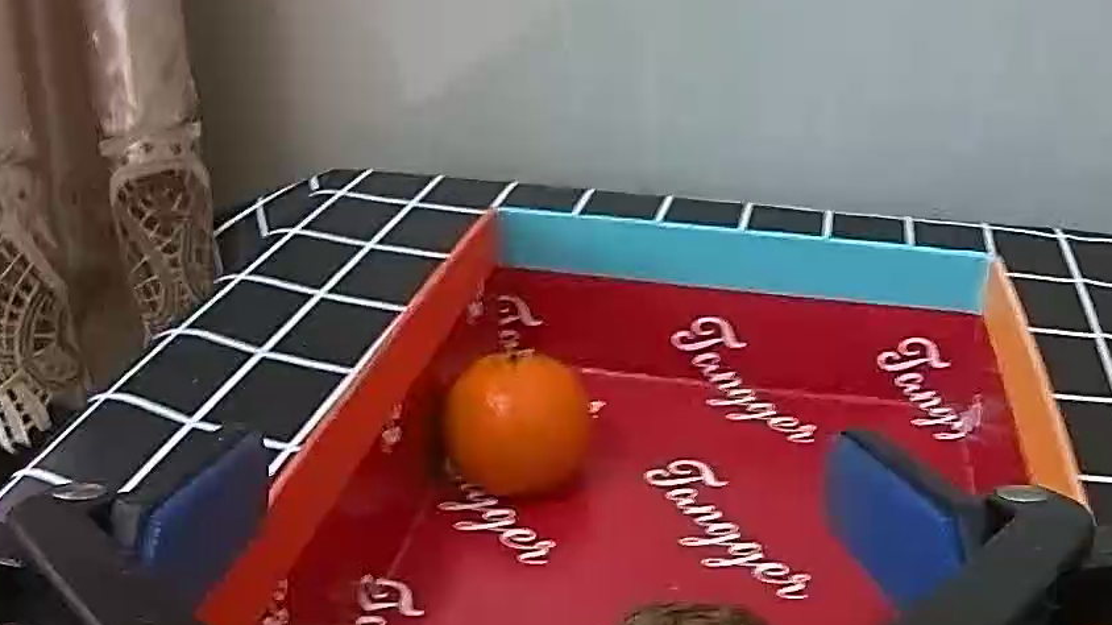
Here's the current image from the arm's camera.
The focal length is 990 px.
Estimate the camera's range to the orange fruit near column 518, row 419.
around 26.1 centimetres
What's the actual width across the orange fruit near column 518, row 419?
around 4.1 centimetres
